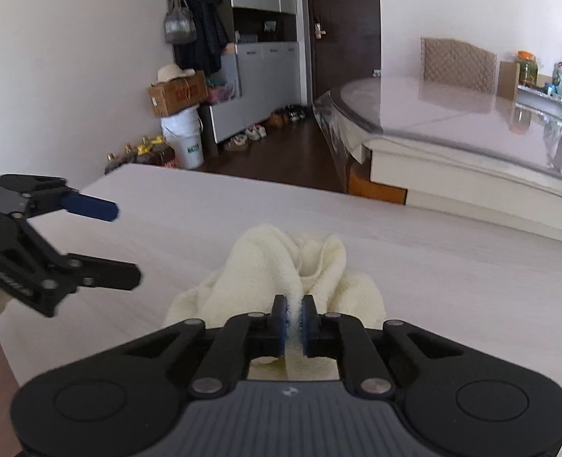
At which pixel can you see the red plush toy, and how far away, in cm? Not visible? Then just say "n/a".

n/a

What depth does the camera see the towel at pixel [275, 267] at, in cm? Not visible? Then just say "n/a".

About 18 centimetres.

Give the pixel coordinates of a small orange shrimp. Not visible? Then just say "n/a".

n/a

